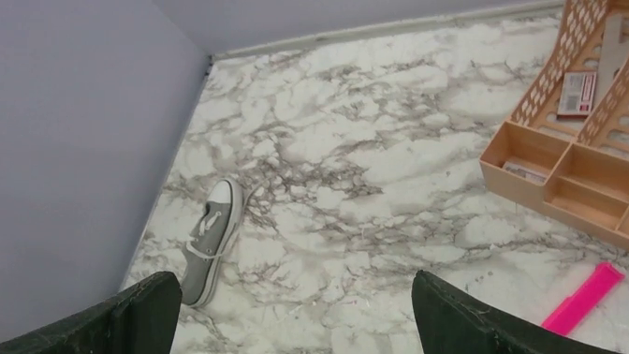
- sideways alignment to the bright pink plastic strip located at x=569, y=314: Right by 30.8 cm
